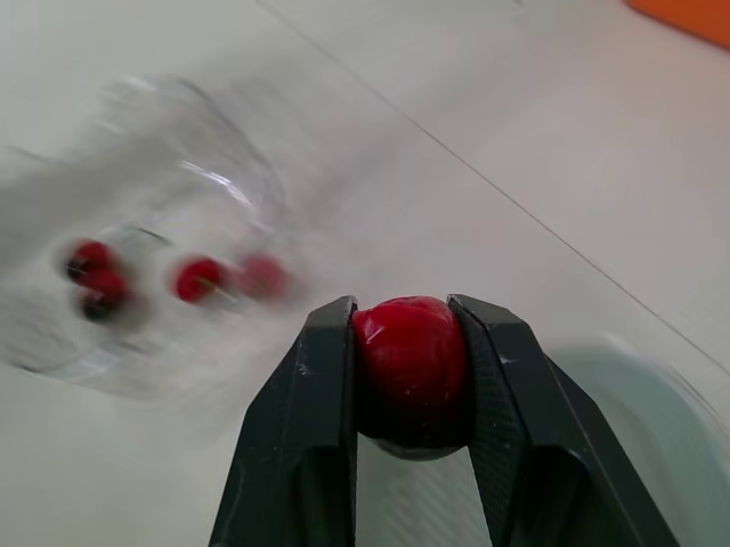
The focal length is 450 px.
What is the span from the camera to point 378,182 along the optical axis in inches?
12.43

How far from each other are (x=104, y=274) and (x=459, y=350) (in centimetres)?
26.1

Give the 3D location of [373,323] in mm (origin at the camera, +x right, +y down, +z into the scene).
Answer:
(1, 9, 82)

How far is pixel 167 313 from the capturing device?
0.281m

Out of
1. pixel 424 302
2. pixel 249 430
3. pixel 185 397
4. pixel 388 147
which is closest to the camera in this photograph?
pixel 249 430

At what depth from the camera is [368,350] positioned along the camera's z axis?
0.079 m

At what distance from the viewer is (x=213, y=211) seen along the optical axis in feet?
1.048

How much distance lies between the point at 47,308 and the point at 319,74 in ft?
0.895

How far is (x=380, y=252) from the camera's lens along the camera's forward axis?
288 millimetres

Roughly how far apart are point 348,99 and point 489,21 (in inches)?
5.89

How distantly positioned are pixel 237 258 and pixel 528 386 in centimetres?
25.8

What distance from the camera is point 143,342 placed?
275 millimetres

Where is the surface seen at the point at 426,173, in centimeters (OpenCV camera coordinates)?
(4.2, -7.2, 31.5)

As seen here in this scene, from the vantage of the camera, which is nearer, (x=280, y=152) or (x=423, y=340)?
(x=423, y=340)

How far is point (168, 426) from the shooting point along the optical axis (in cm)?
24.9

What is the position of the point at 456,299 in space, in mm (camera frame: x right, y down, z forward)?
(18, 5, 91)

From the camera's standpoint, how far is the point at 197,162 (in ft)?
1.132

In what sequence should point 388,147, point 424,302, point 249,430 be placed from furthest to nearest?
point 388,147
point 424,302
point 249,430

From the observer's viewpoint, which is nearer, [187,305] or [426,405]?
[426,405]

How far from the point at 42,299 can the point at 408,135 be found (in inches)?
11.04

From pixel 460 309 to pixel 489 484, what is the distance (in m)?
0.032

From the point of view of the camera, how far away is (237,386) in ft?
0.838

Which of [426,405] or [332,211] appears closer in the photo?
[426,405]
